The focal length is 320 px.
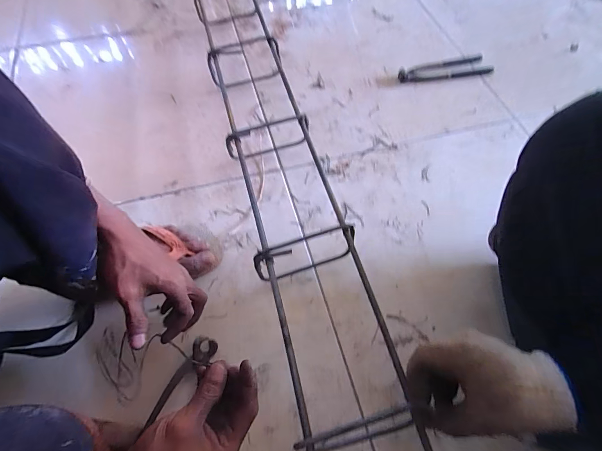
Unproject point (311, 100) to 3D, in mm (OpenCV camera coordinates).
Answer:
(21, -264, 668)

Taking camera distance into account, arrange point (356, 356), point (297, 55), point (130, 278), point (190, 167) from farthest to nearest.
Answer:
point (297, 55) → point (190, 167) → point (356, 356) → point (130, 278)

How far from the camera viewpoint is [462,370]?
0.305 m

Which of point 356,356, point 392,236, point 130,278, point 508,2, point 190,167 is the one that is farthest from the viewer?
point 508,2

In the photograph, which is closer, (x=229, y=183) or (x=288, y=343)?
(x=288, y=343)

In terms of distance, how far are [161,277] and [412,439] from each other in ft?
1.153

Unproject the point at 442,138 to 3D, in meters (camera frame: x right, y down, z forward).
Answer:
(0.277, -0.170, 0.619)

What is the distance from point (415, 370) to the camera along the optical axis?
12.97 inches

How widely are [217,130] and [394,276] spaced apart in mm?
425

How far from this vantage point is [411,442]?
0.381 meters

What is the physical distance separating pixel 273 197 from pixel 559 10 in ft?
2.846

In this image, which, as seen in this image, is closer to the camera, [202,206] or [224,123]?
[202,206]

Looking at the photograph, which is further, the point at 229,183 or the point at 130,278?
the point at 229,183

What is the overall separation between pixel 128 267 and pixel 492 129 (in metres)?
0.680

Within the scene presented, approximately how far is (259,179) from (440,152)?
34.9cm

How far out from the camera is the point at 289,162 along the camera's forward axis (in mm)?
590

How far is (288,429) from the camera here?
1.292ft

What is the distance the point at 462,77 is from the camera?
698 millimetres

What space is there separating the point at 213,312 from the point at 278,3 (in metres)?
0.793

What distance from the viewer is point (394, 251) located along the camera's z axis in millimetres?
514

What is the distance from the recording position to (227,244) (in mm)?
511

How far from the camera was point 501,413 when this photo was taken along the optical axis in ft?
0.939

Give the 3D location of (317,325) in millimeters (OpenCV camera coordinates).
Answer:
(24, 143, 452)
